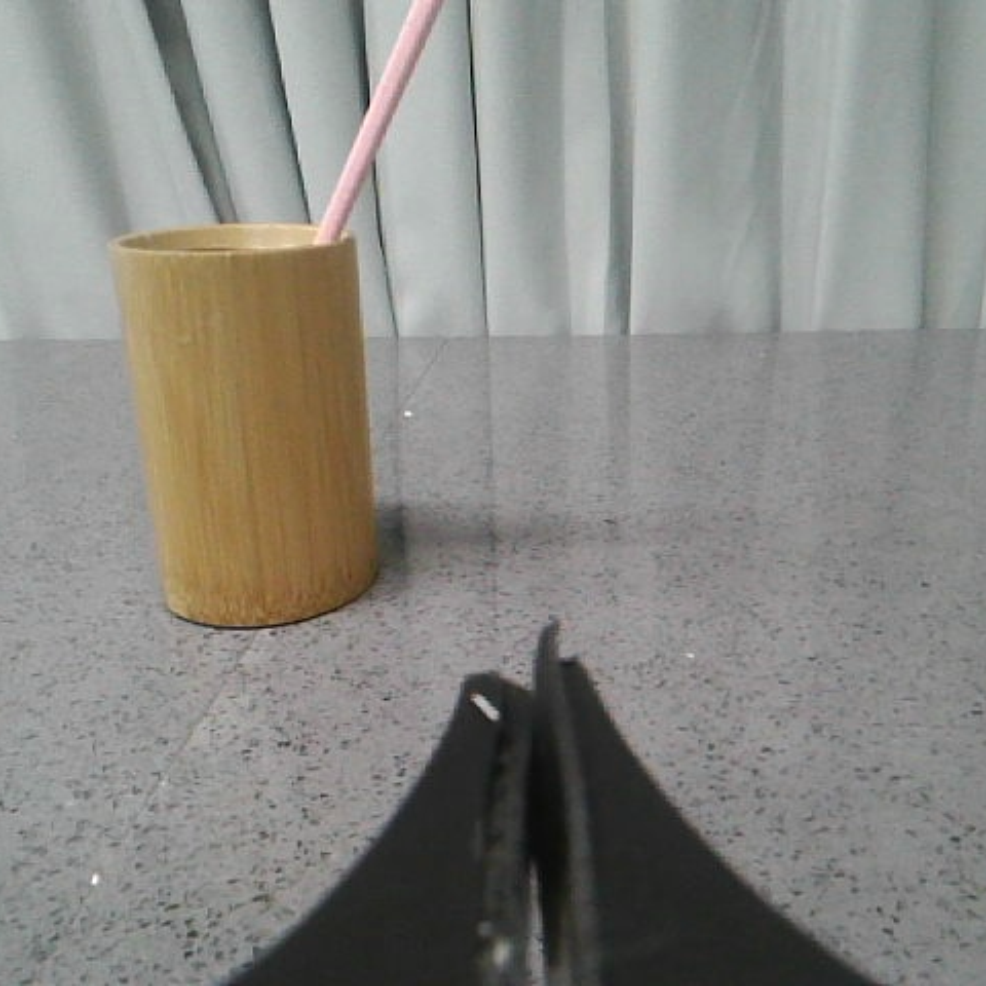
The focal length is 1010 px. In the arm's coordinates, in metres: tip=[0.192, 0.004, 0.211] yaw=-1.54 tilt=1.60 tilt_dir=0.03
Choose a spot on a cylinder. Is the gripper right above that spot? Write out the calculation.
Cylinder: pixel (253, 420)
Where the gripper would land: below the image
Gap right in the image ≈ -0.088 m
Gap up in the image ≈ 0.216 m
Image right, in the arm's axes = (cos(yaw), sin(yaw)) = (cos(-1.54), sin(-1.54)) = (0.031, -1.000)
Image up, in the arm's axes = (-sin(yaw), cos(yaw)) = (1.000, 0.031)
Move = gap right × image right + gap up × image up = -0.088 × (0.031, -1.000) + 0.216 × (1.000, 0.031) = (0.213, 0.095) m
Target = tip + move = (0.192, 0.004) + (0.213, 0.095) = (0.405, 0.099) m
Distance to move = √(0.213² + 0.095²) = 0.233 m
Lined up (within 0.02 m)? 0.233 ≥ 0.02, so no
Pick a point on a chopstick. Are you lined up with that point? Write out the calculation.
Chopstick: pixel (381, 114)
Where the gripper would land: below the image
Gap right in the image ≈ -0.039 m
Gap up in the image ≈ 0.240 m
Image right, in the arm's axes = (cos(yaw), sin(yaw)) = (cos(-1.54), sin(-1.54)) = (0.031, -1.000)
Image up, in the arm's axes = (-sin(yaw), cos(yaw)) = (1.000, 0.031)
Move = gap right × image right + gap up × image up = -0.039 × (0.031, -1.000) + 0.240 × (1.000, 0.031) = (0.239, 0.046) m
Target = tip + move = (0.192, 0.004) + (0.239, 0.046) = (0.431, 0.050) m
Distance to move = √(0.239² + 0.046²) = 0.243 m
Lined up (within 0.02 m)? 0.243 ≥ 0.02, so no
